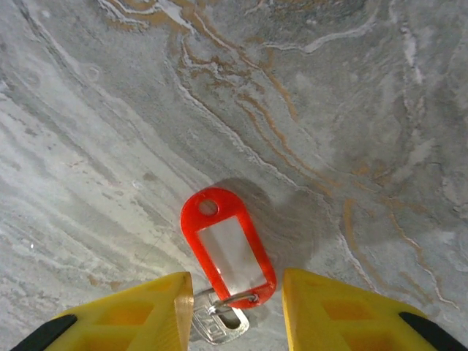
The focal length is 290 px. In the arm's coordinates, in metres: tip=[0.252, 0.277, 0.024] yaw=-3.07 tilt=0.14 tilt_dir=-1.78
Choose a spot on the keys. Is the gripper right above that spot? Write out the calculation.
Keys: at (228, 252)
Spot straight below the gripper: (237, 273)
Gap right in the picture ≈ -0.003 m
Gap up in the picture ≈ 0.008 m
Picture right, in the arm's axes = (cos(yaw), sin(yaw)) = (cos(-3.07), sin(-3.07)) = (-0.997, -0.072)
Picture up, in the arm's axes = (-sin(yaw), cos(yaw)) = (0.072, -0.997)
Move = gap right × picture right + gap up × picture up = -0.003 × (-0.997, -0.072) + 0.008 × (0.072, -0.997) = (0.004, -0.008) m
Target = tip + move = (0.252, 0.277) + (0.004, -0.008) = (0.256, 0.269) m
Length of the move = √(0.004² + (-0.008)²) = 0.009 m
Lined up (within 0.02 m)? 0.009 < 0.02, so yes
